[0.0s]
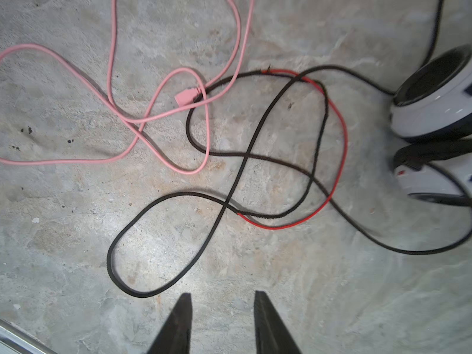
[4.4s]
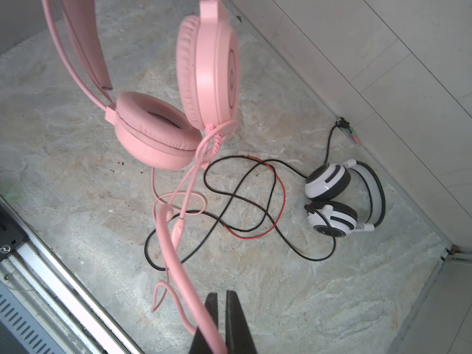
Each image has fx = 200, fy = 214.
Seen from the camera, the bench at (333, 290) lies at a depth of 0.493 meters.
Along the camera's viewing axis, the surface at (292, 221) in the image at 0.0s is 0.275 meters out.
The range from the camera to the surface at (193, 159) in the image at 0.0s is 0.253 meters.
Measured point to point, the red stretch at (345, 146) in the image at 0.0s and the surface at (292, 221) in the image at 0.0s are 0.118 meters apart.
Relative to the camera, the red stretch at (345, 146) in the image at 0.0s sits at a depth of 0.281 meters.
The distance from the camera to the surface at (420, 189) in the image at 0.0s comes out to 0.236 meters.
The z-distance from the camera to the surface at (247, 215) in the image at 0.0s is 0.267 meters.
